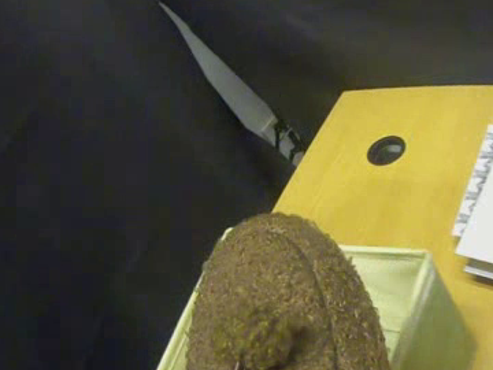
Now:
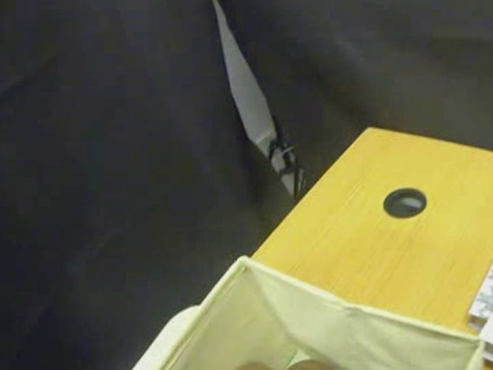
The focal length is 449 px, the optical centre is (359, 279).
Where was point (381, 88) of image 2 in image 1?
[346, 54]
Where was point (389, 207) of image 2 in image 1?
[373, 158]
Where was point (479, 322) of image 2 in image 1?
[458, 241]
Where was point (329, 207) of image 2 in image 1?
[319, 171]
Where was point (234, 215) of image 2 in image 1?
[254, 203]
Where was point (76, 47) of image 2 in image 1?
[57, 87]
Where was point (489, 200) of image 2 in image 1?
[460, 130]
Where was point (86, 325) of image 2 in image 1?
[141, 328]
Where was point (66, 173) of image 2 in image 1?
[84, 197]
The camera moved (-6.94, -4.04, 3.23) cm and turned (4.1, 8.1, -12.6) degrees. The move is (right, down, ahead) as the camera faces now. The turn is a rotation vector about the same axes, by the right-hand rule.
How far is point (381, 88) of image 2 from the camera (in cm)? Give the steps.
In image 1: (346, 54)
Lens distortion: too large to triangulate
Estimated depth ~ 66.9 cm
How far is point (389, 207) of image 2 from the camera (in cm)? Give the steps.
In image 1: (373, 158)
Lens distortion: too large to triangulate
Estimated depth ~ 59.1 cm
